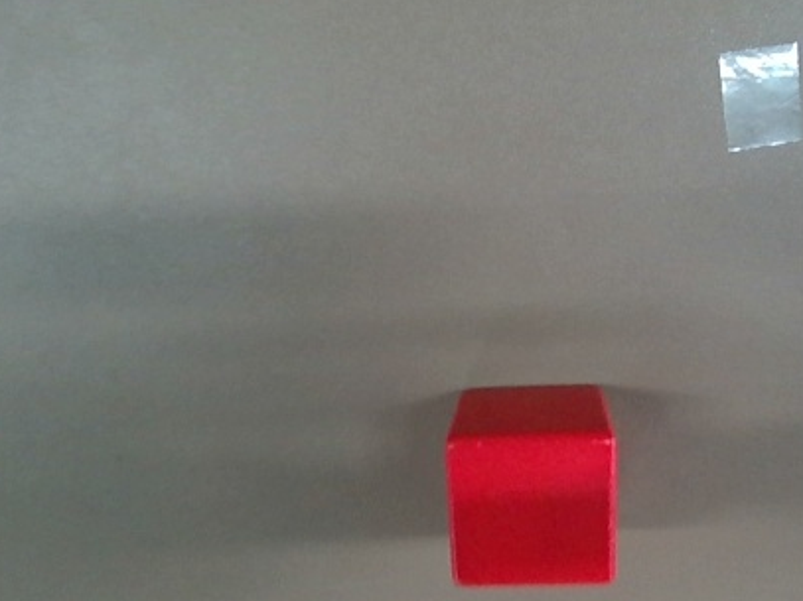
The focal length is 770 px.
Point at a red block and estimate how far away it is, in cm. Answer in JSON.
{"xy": [533, 467], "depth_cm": 22.1}
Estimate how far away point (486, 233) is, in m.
0.249
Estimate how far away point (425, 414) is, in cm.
26.5
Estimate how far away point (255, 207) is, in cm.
24.8
